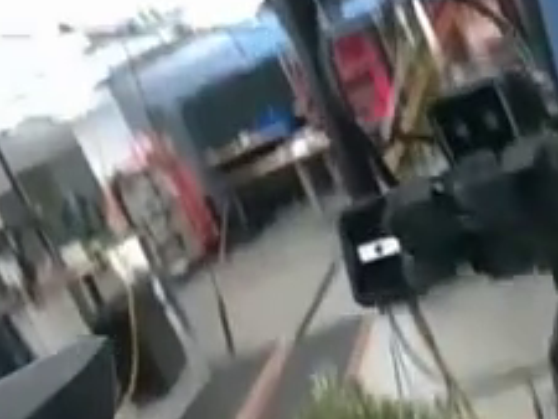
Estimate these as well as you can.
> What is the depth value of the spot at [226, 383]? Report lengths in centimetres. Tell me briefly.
From the viewpoint of this photo, the spot at [226, 383] is 399 centimeters away.
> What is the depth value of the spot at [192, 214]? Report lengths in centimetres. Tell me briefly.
From the viewpoint of this photo, the spot at [192, 214] is 504 centimeters away.
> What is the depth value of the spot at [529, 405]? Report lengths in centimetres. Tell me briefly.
From the viewpoint of this photo, the spot at [529, 405] is 74 centimeters away.
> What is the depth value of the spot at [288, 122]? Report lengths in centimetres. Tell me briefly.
From the viewpoint of this photo, the spot at [288, 122] is 506 centimeters away.
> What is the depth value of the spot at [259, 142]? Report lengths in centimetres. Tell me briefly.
From the viewpoint of this photo, the spot at [259, 142] is 506 centimeters away.
